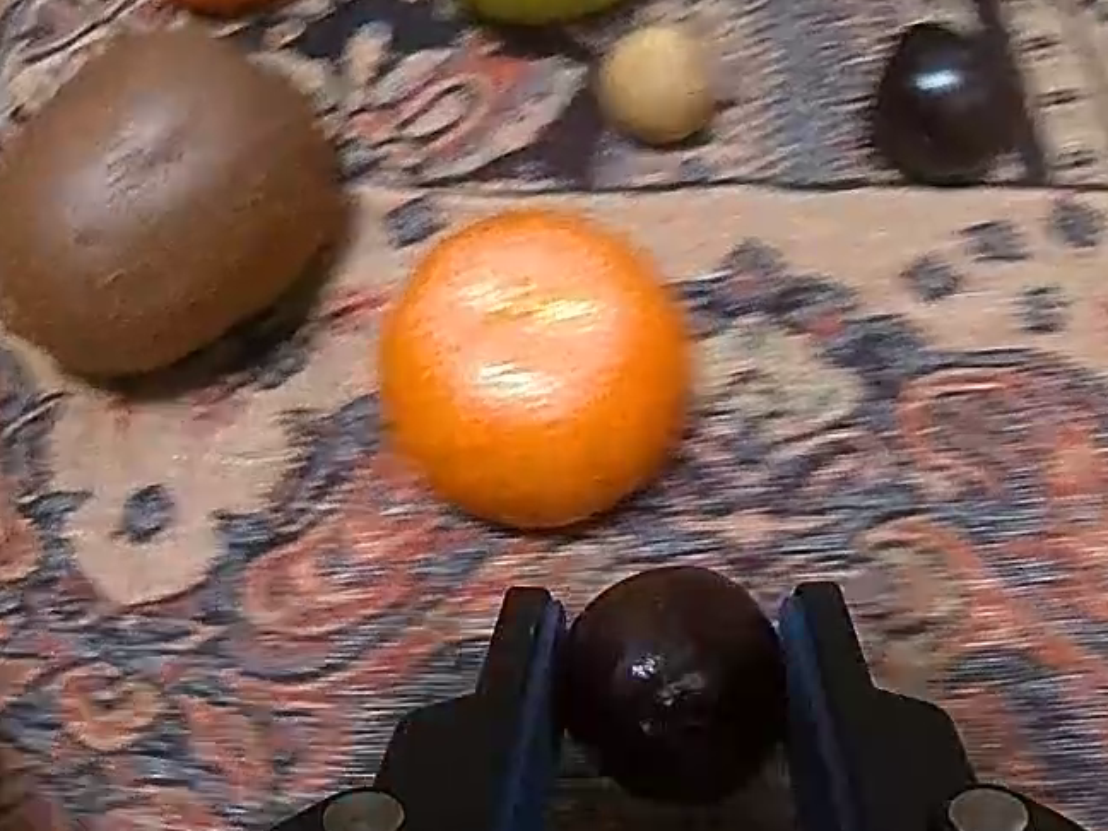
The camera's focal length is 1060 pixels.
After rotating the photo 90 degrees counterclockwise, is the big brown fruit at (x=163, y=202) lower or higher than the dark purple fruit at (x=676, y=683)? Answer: Lower.
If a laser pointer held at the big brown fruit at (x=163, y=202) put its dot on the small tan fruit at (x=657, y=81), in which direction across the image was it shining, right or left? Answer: Right.
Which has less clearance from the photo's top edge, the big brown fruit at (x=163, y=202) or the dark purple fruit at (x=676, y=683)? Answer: The big brown fruit.
